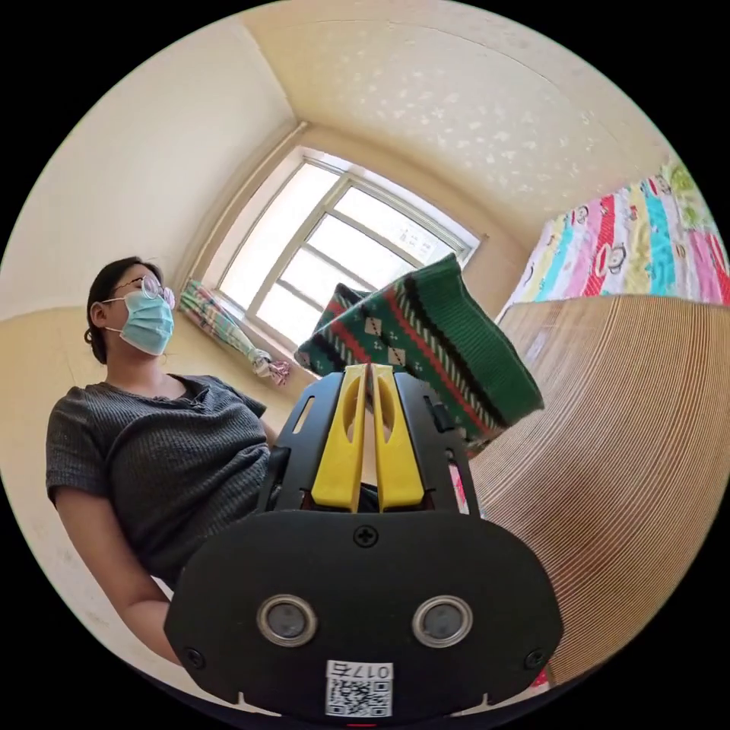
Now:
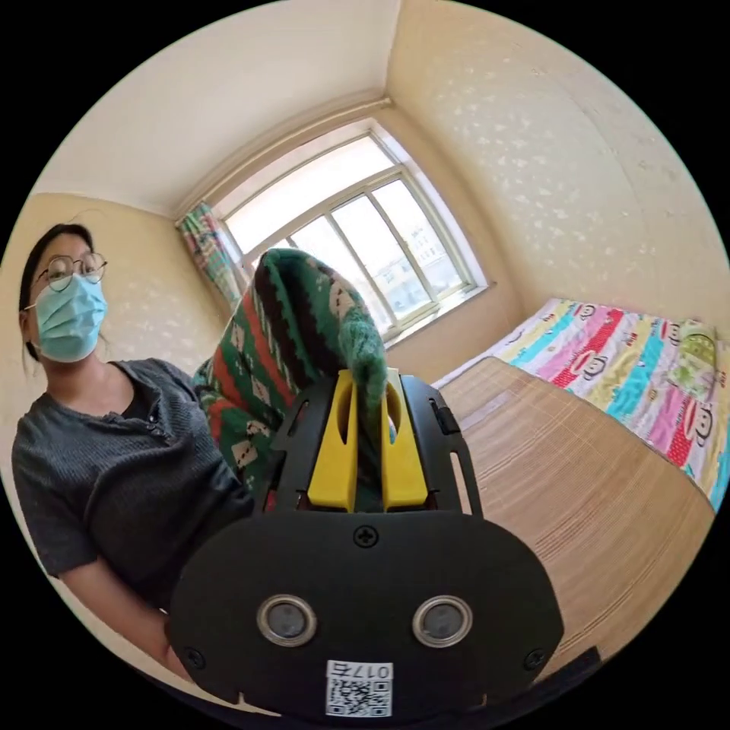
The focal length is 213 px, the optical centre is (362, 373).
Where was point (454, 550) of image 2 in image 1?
on the gripper
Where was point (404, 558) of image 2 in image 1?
on the gripper
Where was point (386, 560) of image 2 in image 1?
on the gripper
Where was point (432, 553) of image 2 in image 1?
on the gripper
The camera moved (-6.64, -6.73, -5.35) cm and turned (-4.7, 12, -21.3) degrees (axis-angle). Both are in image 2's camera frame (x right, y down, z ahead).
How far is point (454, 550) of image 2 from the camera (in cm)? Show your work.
In image 1: it moves with the camera, so can't triangulate
Estimated depth ≈ 4.0 cm
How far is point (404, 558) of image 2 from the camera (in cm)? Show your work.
In image 1: it moves with the camera, so can't triangulate
Estimated depth ≈ 3.9 cm
